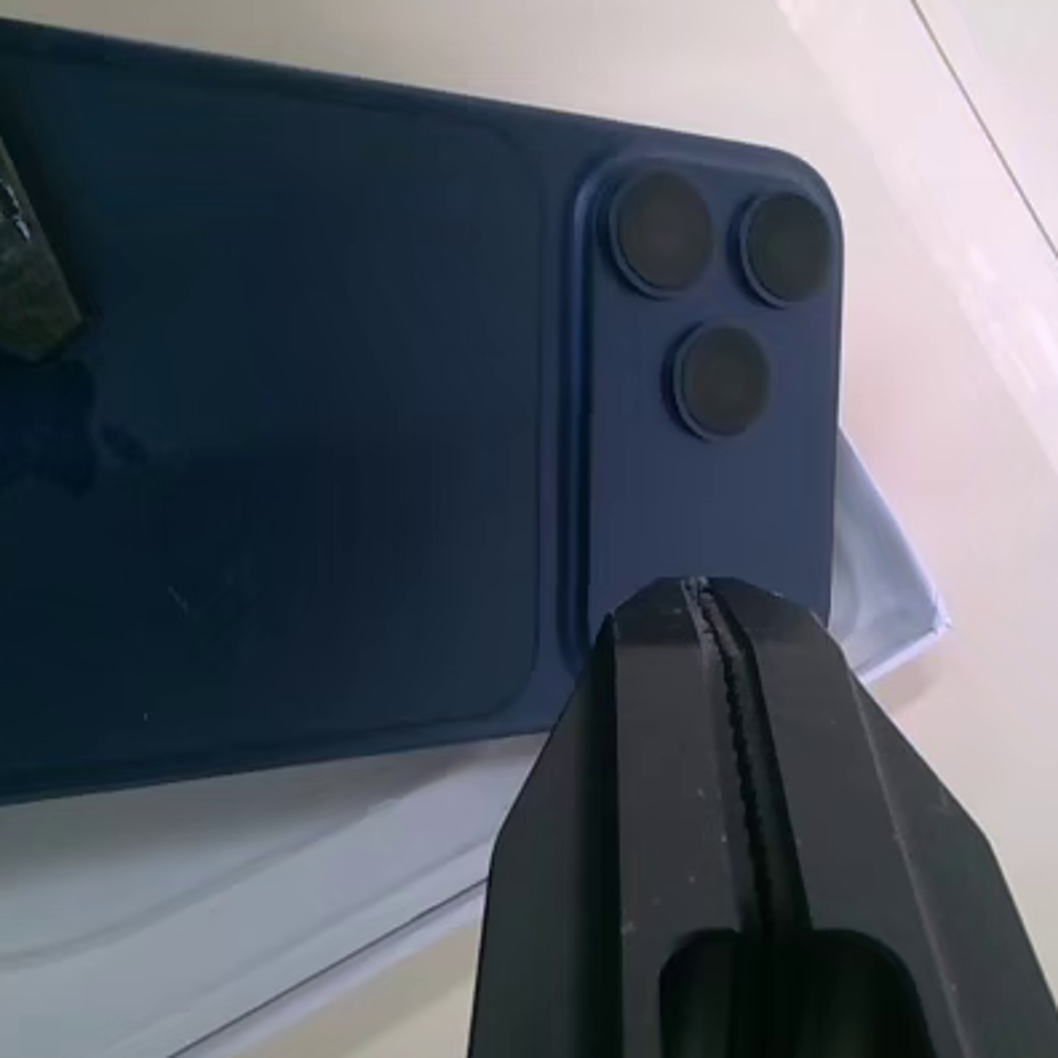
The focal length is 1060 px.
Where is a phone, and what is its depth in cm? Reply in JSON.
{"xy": [431, 375], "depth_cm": 11.4}
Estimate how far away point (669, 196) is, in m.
0.128
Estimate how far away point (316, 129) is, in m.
0.110
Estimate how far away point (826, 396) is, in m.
0.146
